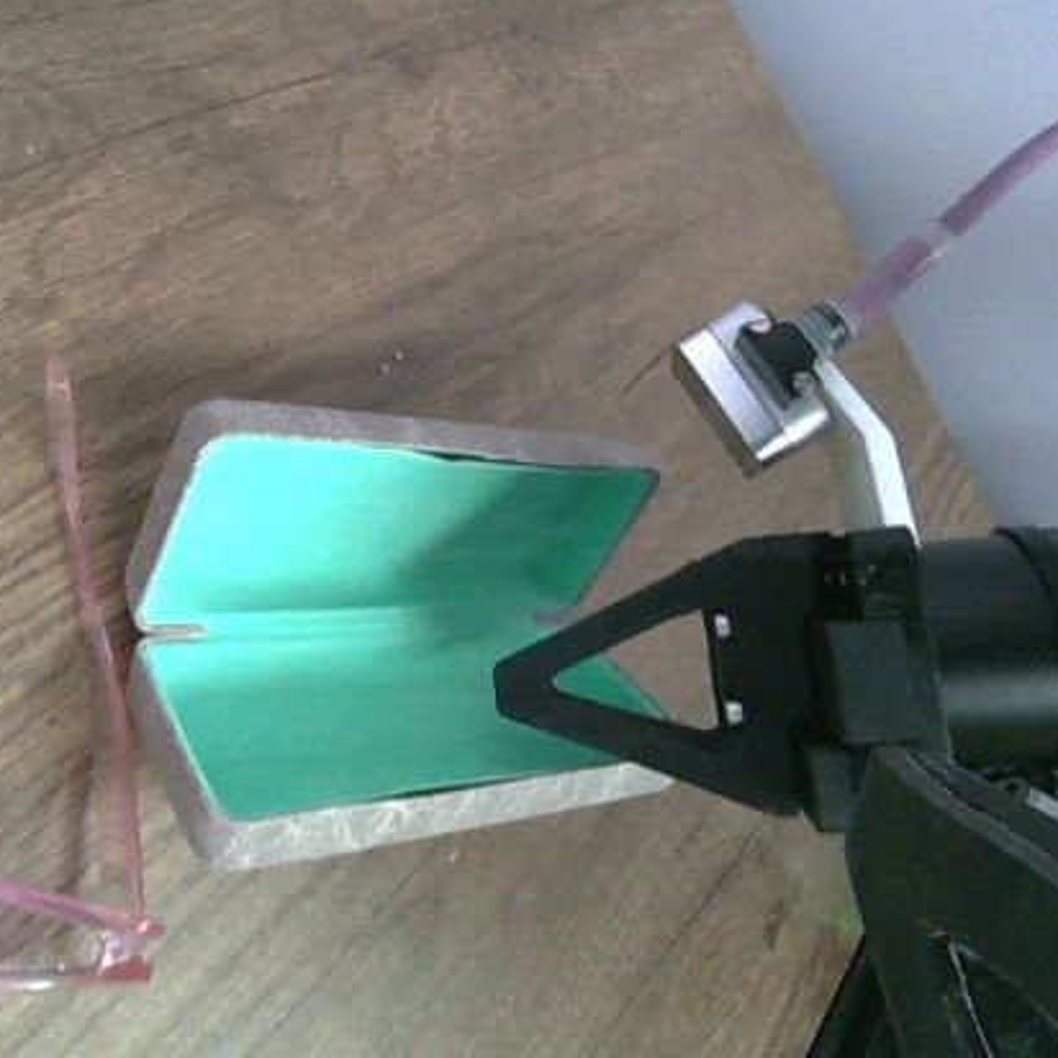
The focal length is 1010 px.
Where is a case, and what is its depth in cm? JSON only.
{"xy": [373, 599], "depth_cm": 30.5}
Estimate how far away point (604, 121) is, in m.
0.450
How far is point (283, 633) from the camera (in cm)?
28.8
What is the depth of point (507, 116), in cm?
41.1
